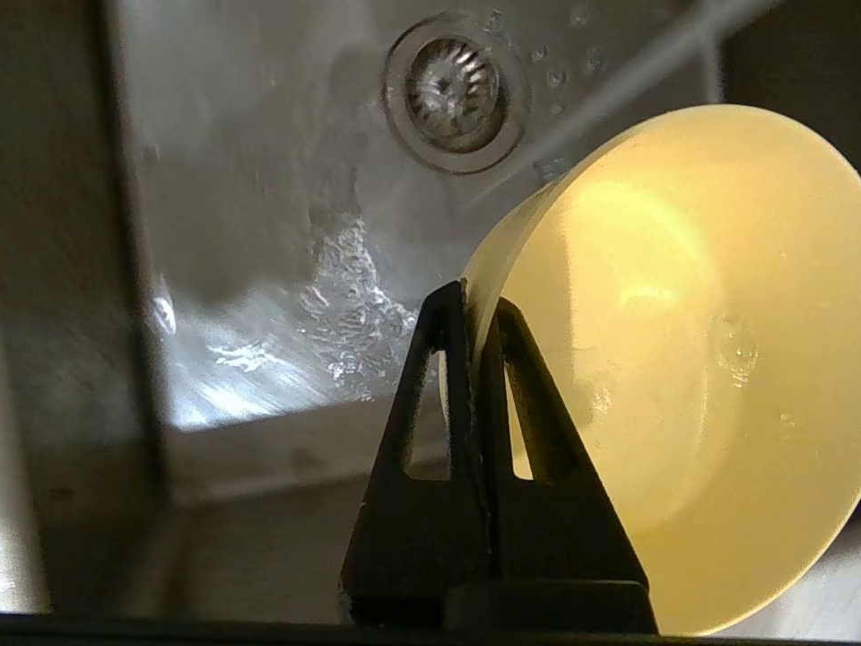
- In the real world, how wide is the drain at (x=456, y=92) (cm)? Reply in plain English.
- A gripper closing on the drain at (x=456, y=92) needs an opening of about 11.9 cm.
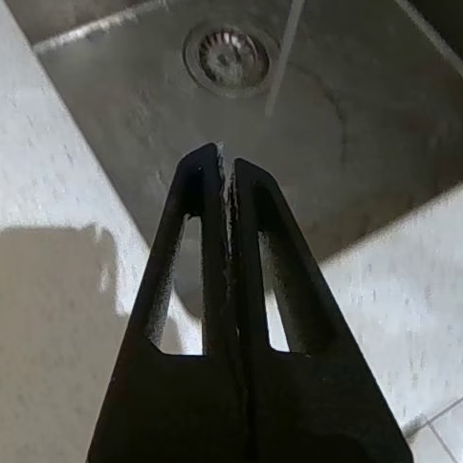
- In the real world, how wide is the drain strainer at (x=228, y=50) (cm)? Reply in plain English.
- A gripper closing on the drain strainer at (x=228, y=50) needs an opening of about 10.0 cm.
